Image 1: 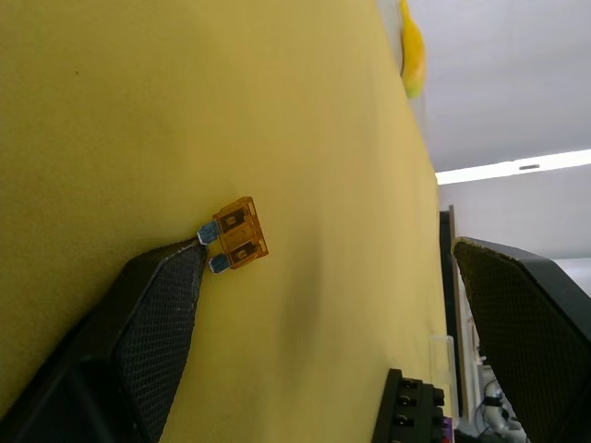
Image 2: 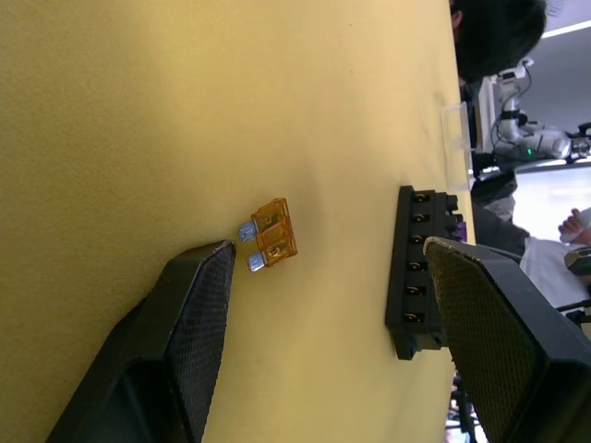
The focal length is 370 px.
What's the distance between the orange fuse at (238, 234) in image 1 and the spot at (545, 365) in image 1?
2.8 inches.

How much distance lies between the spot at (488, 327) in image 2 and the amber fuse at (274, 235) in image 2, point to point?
2.3 inches.

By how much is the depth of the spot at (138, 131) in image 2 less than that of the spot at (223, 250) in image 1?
0.8 inches.

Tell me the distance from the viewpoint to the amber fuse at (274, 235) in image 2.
4.2 inches.

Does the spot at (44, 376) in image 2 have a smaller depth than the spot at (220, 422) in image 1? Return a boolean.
True

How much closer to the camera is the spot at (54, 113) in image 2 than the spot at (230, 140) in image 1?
1.7 inches.

